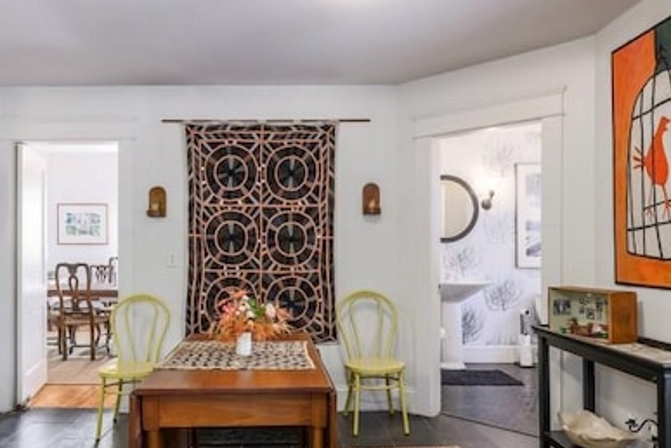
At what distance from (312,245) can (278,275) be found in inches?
13.0

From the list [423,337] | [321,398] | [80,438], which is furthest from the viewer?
[423,337]

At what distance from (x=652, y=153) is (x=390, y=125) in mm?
1740

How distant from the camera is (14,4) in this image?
2494 mm

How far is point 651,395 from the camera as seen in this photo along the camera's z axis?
259 centimetres

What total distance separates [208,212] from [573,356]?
8.22 ft

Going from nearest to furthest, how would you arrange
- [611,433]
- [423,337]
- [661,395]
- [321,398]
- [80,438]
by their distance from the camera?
1. [321,398]
2. [661,395]
3. [611,433]
4. [80,438]
5. [423,337]

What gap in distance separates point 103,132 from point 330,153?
1.66 m

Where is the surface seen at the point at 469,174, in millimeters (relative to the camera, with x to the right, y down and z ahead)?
(1330, -485, 5571)

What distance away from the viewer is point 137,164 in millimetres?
3749

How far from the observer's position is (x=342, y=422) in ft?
11.6

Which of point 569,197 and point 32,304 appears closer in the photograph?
point 569,197

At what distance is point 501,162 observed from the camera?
220 inches

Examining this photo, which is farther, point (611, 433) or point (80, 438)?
point (80, 438)

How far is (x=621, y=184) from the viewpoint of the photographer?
2.86m

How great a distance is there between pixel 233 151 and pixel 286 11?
1313 mm

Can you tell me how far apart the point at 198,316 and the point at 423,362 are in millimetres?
1643

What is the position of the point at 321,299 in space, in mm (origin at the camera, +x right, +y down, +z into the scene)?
(-112, 554, 3801)

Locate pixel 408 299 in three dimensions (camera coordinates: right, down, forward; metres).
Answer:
(0.51, 0.55, 3.84)

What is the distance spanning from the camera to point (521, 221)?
554 centimetres

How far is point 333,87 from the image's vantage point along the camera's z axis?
3.92m

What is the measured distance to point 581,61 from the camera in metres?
3.19

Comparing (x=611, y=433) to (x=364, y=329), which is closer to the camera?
(x=611, y=433)
